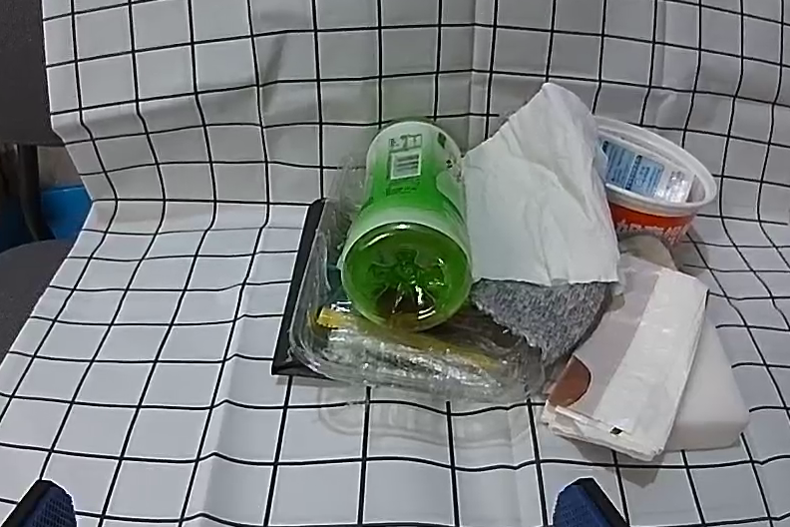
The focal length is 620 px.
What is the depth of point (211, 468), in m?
0.315
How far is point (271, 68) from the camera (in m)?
0.429
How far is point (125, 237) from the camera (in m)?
0.510
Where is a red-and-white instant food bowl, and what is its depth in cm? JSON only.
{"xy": [634, 213], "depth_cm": 37.3}
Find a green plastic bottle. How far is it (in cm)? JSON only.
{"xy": [407, 254], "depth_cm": 30.1}
